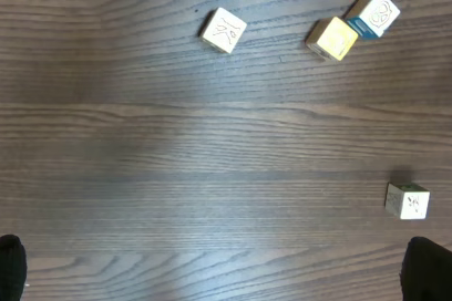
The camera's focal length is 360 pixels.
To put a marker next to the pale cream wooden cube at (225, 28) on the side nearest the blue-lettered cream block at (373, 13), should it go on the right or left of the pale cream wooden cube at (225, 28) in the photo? Right
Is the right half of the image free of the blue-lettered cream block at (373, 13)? No
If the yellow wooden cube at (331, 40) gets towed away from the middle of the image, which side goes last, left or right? Left
